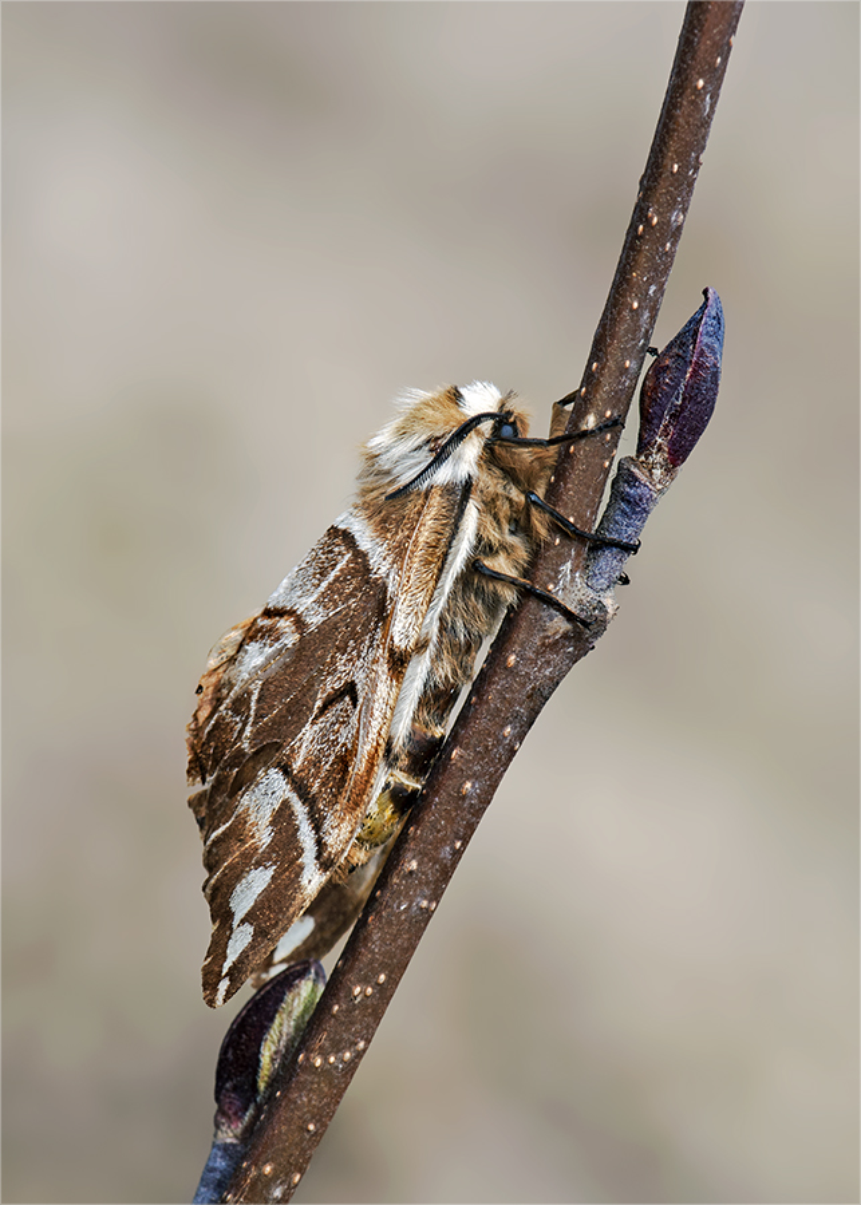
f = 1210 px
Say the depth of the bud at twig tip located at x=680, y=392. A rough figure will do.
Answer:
5 centimeters
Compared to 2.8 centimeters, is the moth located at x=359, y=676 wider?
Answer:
no
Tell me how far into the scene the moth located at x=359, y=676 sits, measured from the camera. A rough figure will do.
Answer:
6 centimeters
